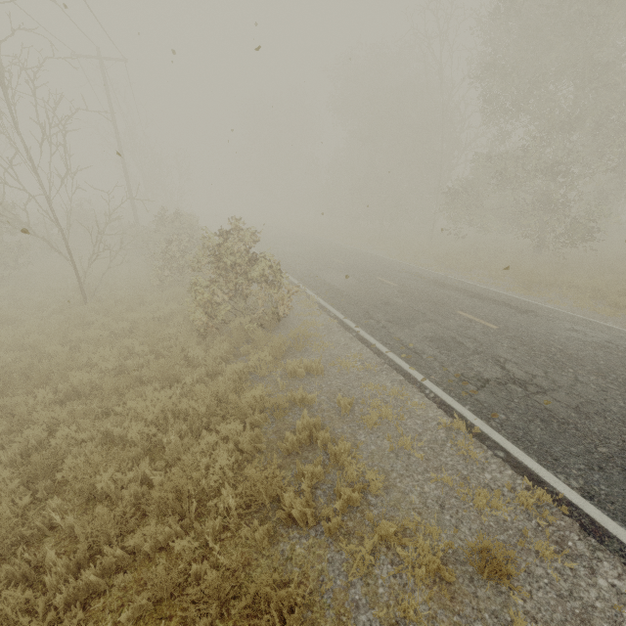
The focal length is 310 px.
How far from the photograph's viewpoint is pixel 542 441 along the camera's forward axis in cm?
512

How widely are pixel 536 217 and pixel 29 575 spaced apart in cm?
2110

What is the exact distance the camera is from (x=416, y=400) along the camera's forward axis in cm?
645

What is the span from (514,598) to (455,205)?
19745 millimetres

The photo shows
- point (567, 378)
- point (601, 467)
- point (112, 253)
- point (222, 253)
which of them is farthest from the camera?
point (112, 253)

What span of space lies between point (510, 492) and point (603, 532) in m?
0.98

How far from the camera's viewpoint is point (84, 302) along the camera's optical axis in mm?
11734

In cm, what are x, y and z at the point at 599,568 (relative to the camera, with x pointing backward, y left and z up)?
(-354, -324, -290)

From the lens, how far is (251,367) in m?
7.61

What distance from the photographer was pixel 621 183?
18516 mm

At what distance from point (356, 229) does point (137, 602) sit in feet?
112

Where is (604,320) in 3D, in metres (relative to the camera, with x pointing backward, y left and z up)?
(-10.38, -9.68, -0.24)

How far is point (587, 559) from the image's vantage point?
11.9 feet

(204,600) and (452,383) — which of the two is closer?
(204,600)

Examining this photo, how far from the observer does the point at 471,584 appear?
3.44 m

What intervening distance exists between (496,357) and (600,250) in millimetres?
19265

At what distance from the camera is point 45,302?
1177cm

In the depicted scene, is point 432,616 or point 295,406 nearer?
point 432,616

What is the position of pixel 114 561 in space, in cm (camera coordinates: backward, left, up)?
(-380, 241, -303)

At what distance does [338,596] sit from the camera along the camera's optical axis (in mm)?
3381

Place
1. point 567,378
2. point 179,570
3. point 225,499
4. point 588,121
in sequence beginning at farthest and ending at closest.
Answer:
1. point 588,121
2. point 567,378
3. point 225,499
4. point 179,570

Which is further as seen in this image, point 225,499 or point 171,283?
point 171,283
